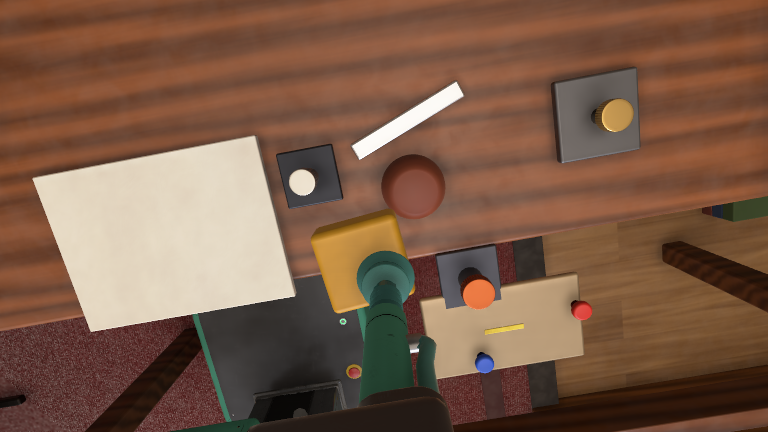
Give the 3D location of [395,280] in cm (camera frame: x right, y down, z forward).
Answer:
(0.6, 3.4, 20.9)

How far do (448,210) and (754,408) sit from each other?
0.70 meters

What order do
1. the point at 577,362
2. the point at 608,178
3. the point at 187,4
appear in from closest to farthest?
the point at 187,4
the point at 608,178
the point at 577,362

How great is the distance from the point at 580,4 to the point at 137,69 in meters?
0.59

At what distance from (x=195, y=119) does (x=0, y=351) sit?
5.071 feet

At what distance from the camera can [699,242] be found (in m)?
1.37

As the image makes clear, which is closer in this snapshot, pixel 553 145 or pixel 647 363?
pixel 553 145

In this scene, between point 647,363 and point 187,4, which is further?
point 647,363

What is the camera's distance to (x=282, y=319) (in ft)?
3.76

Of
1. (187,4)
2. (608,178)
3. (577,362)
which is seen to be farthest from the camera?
(577,362)

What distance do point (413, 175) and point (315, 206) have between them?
6.15 inches

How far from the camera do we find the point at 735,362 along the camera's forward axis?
4.828ft

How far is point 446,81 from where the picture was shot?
0.54 m

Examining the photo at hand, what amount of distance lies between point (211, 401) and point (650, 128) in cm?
158.4

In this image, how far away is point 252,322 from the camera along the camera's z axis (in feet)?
3.77

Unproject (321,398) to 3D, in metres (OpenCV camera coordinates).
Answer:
(-0.178, 0.520, 1.135)

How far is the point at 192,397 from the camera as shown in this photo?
1468 mm

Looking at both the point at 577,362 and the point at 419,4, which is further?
the point at 577,362

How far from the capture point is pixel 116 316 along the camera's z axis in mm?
600

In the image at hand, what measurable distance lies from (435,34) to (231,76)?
278 millimetres

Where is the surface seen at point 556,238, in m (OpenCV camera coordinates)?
(0.592, 0.077, 1.366)

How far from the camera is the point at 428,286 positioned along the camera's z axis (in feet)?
4.51

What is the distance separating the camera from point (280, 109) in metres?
0.55
